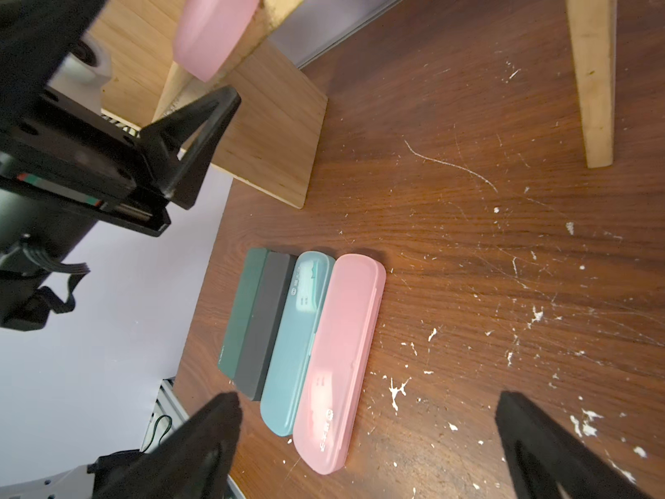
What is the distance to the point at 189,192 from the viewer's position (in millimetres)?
208

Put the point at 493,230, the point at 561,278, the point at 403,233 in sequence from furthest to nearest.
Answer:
1. the point at 403,233
2. the point at 493,230
3. the point at 561,278

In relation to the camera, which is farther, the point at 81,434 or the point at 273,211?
the point at 81,434

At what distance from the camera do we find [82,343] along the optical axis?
63.9 centimetres

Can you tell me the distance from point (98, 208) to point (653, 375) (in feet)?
1.120

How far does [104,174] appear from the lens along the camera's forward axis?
0.163 meters

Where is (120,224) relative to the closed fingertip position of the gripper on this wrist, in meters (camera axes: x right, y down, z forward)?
(-0.141, -0.066, 0.093)

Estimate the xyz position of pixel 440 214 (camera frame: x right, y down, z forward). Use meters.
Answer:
(0.115, -0.035, 0.285)

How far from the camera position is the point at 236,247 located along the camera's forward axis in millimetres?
637

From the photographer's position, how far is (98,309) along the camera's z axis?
650 mm

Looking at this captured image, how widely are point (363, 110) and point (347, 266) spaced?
23.9 centimetres

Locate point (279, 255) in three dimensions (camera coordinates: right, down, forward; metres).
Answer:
(-0.081, 0.009, 0.449)

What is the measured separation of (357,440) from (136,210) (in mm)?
276

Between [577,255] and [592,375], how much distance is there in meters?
0.077

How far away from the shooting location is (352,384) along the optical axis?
0.289 metres

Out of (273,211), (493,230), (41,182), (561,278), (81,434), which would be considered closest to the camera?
(41,182)

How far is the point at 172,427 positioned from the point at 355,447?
51.9 cm

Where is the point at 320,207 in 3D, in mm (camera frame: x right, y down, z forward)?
(-17, -63, 447)

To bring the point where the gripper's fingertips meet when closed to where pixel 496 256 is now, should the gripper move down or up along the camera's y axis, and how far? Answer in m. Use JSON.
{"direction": "up", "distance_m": 0.045}

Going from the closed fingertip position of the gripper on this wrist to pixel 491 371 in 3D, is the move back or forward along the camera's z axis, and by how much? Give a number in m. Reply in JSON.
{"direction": "forward", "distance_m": 0.118}

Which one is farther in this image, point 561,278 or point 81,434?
point 81,434

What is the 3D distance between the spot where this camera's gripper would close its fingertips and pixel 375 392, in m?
0.215

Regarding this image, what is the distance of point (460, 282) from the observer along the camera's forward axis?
9.83 inches

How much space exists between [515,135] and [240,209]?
0.579 m

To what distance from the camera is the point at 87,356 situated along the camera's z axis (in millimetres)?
646

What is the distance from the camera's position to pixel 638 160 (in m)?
0.178
